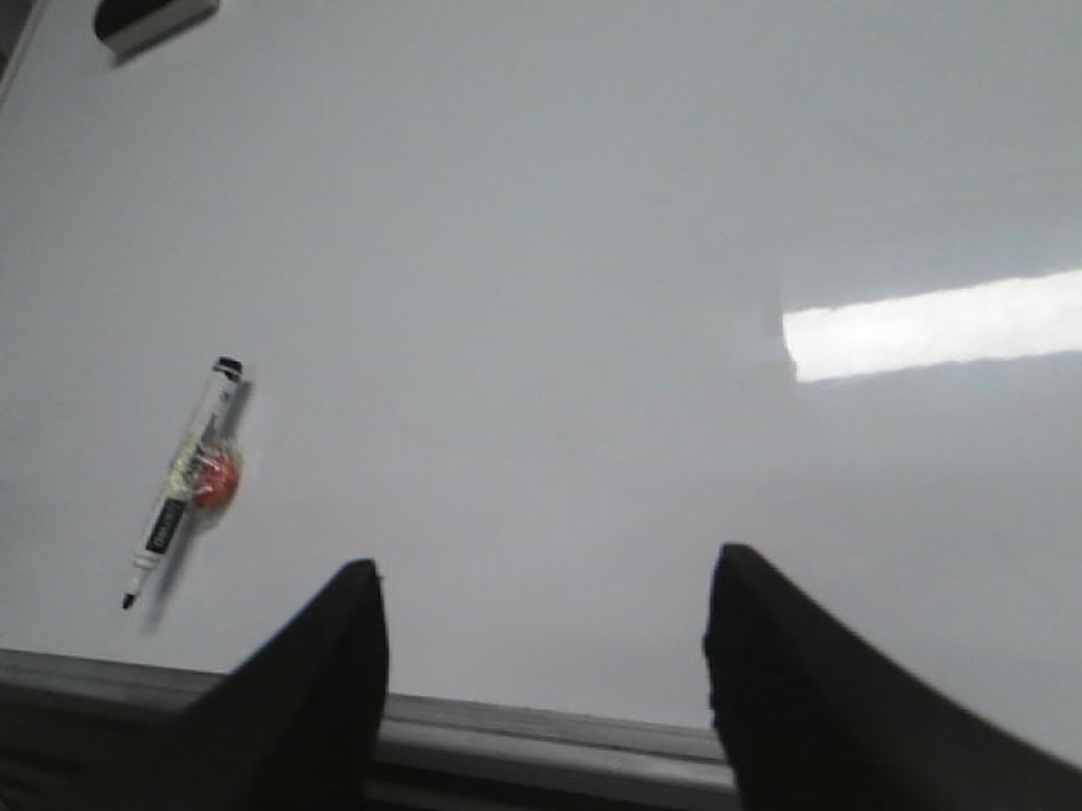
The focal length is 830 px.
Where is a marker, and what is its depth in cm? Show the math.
Position in the image: (224, 384)
Opposite edges: (125, 608), (233, 360)
Span in the image = sqrt((233 - 125)^2 + (608 - 360)^2) = 270 px
Real span ≈ 13.8 cm
Depth = focal length * real span / span in the image = 830 * 13.8 / 270 = 42.4 cm
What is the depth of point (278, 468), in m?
0.441
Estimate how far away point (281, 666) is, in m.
0.085
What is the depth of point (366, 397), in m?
0.430
